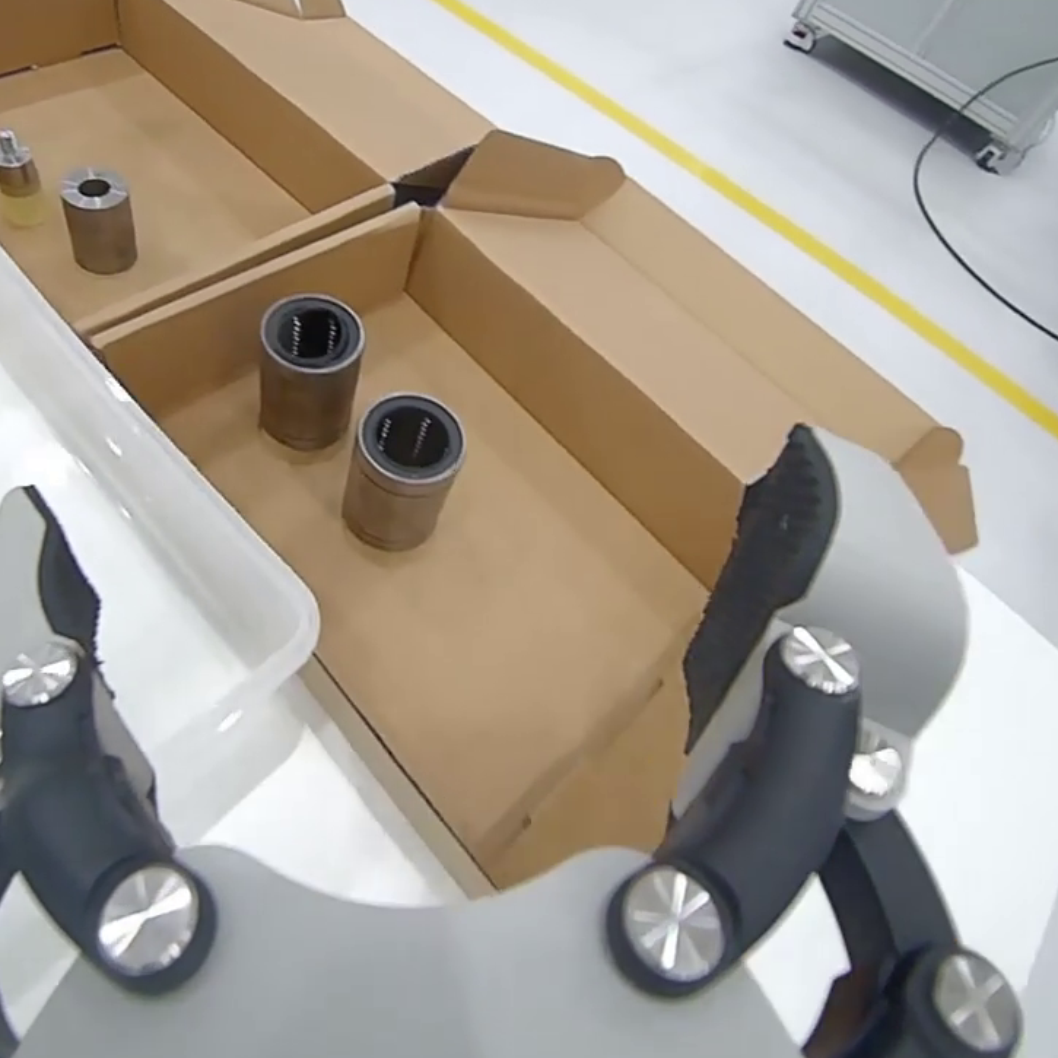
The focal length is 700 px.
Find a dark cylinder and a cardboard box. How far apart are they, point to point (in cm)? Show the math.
Dark cylinder: pixel (308, 334), depth ≈ 37.0 cm
Cardboard box: pixel (256, 126), depth ≈ 49.3 cm
Offset across the image ≈ 18.1 cm
Depth offset = 49.3 − 37.0 = 12.3 cm
Straight-line distance = √(offset across the image² + depth offset²) = √(18.1² + 12.3²) = 21.9 cm
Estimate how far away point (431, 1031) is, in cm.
5.2
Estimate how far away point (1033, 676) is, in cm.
42.9
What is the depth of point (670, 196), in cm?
171.6
